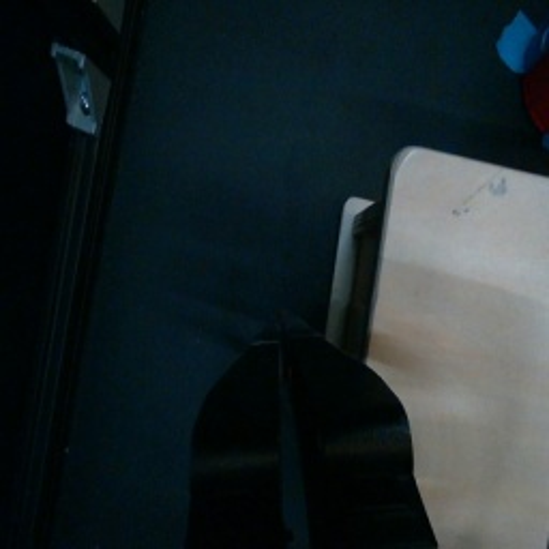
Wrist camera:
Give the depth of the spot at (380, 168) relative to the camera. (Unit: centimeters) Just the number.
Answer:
23.5
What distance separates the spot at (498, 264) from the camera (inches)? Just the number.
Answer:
4.8
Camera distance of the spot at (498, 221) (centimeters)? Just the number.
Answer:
12.2
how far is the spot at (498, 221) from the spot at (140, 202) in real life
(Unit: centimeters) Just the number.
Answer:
21.4
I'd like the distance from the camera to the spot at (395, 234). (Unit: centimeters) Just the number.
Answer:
12.3
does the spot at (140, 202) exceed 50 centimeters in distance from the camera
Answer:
No.
